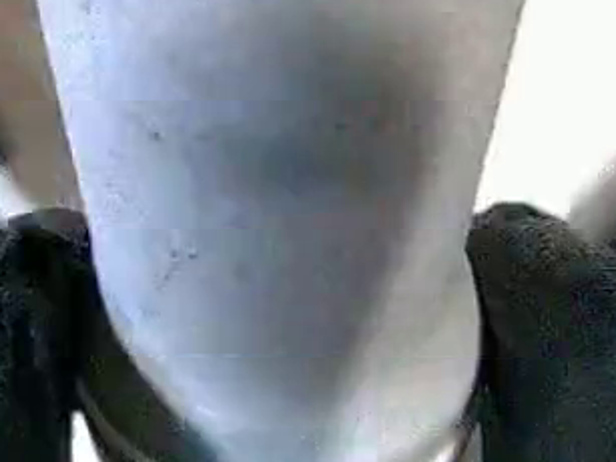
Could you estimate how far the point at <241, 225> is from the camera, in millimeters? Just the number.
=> 66
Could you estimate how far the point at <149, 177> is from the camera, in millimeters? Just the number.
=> 65
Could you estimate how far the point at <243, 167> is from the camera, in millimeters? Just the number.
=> 62
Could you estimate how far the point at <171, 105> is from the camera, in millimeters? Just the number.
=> 59
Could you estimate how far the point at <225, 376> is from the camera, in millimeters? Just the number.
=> 78
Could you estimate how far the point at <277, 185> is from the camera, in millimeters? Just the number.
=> 63
